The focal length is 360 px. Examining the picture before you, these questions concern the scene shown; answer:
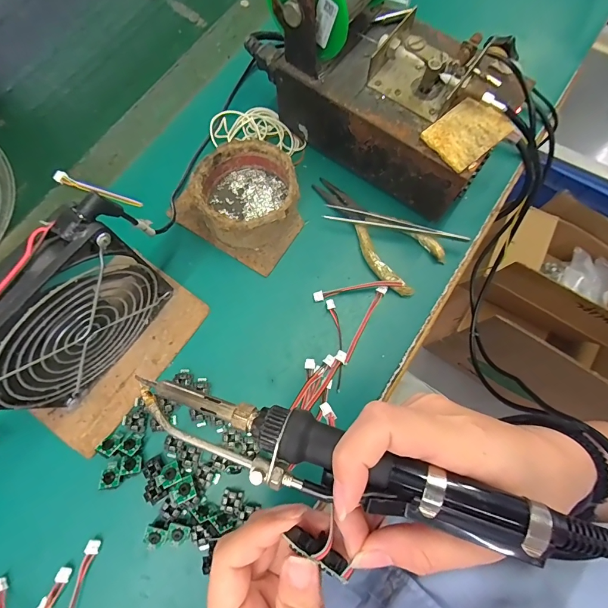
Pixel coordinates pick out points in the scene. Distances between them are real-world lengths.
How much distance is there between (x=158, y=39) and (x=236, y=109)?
13.0 cm

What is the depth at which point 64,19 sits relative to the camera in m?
0.391

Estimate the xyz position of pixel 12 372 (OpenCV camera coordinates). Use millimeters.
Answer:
(-160, 38, 197)

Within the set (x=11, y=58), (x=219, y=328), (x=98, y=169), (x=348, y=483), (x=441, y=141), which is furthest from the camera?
(x=11, y=58)

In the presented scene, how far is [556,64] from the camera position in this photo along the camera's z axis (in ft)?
1.214

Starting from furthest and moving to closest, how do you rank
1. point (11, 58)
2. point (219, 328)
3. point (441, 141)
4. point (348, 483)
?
point (11, 58) → point (219, 328) → point (441, 141) → point (348, 483)

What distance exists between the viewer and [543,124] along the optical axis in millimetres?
357

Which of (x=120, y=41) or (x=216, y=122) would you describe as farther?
(x=120, y=41)

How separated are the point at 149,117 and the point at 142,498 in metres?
0.338

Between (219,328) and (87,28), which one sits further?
(87,28)

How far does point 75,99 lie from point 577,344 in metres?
1.008

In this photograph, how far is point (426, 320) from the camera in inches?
12.09

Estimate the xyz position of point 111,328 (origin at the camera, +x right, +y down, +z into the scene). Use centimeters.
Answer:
(-13.6, 1.7, 25.5)

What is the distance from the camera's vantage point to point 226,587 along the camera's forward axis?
0.159m

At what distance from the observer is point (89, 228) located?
0.189m

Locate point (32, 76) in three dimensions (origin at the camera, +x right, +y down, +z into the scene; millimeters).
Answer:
(-280, -235, 370)

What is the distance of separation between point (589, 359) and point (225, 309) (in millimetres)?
871

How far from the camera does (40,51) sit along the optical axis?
379mm

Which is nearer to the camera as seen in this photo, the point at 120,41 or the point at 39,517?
the point at 39,517

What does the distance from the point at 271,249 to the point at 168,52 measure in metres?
0.257

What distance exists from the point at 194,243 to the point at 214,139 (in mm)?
108

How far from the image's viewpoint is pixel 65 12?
0.394 m

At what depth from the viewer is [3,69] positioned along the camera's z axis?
0.370 m
